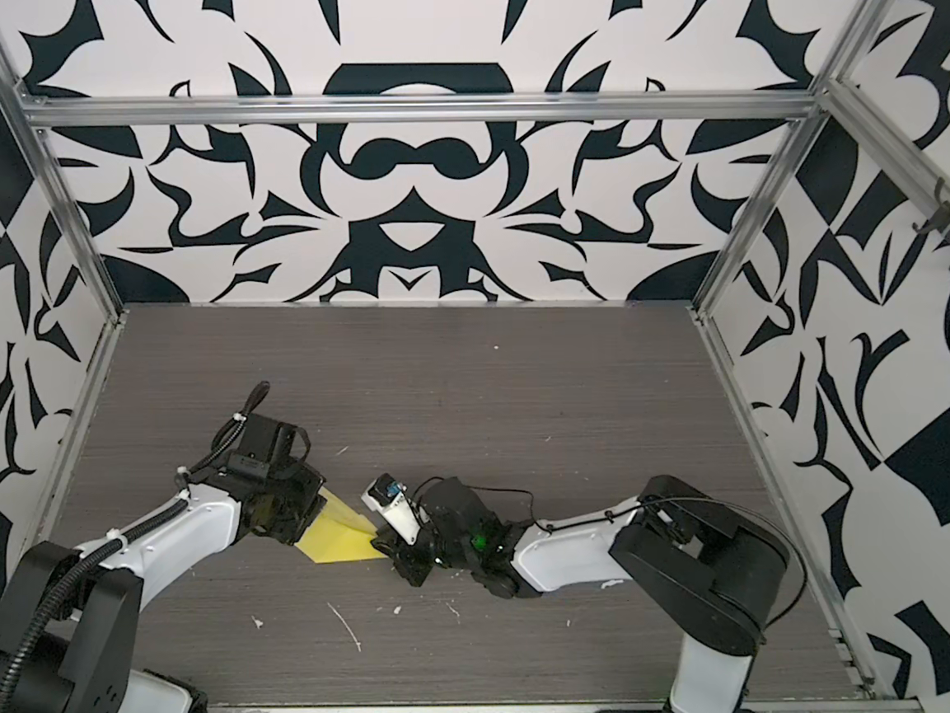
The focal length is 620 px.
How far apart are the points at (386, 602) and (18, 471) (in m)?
0.611
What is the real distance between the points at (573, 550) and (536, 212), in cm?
71.6
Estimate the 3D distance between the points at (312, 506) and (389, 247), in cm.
54.9
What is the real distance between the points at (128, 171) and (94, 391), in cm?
40.5
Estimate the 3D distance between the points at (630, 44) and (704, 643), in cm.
80.7
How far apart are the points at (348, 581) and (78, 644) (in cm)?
49.6
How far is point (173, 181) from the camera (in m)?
1.075
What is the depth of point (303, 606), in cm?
87.4
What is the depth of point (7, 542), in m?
0.947
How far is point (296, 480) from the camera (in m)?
0.817
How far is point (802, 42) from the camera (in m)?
0.893
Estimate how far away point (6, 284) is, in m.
0.952
